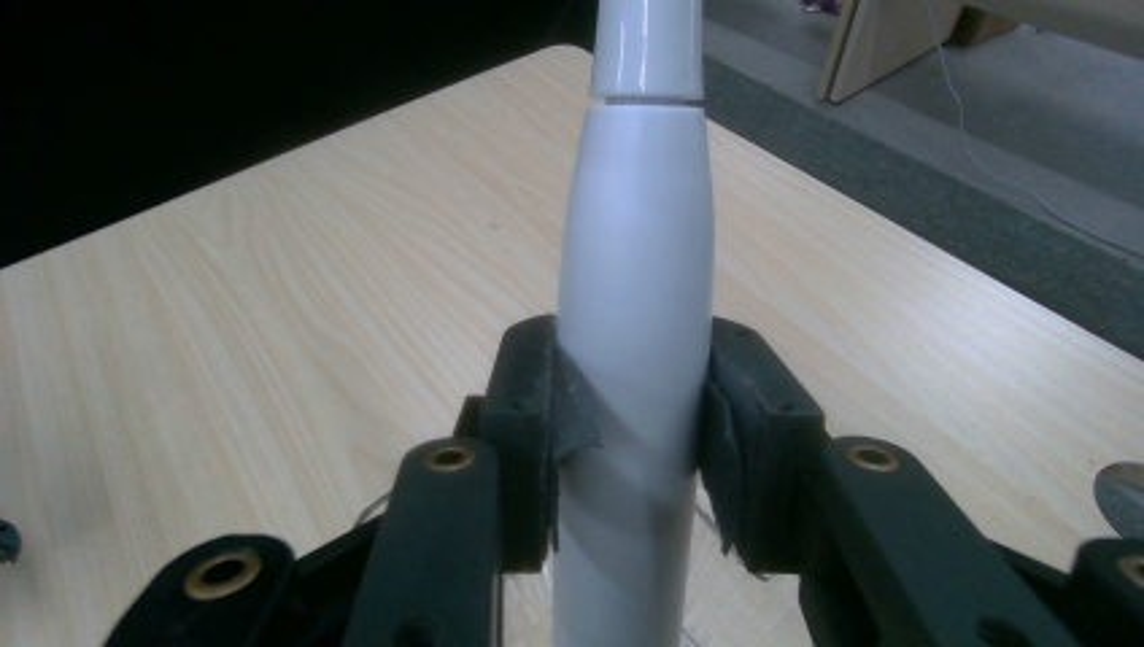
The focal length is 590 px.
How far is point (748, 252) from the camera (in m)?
0.373
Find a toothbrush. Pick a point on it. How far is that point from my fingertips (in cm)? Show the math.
Where the fingertips would meet: pixel (617, 357), depth ~ 11.2 cm
Toothbrush: pixel (635, 270), depth ~ 8.2 cm
Forward = object depth - fingertip depth = 8.2 - 11.2 = -3.0 cm
Right of the fingertips ~ 0.0 cm
Down from the fingertips ~ -1.4 cm
Distance = sqrt(forward**2 + right**2 + down**2) = sqrt((-3.0)**2 + 0.0**2 + (-1.4)**2) = 3.3 cm
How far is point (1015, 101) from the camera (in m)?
1.505
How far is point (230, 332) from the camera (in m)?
0.353
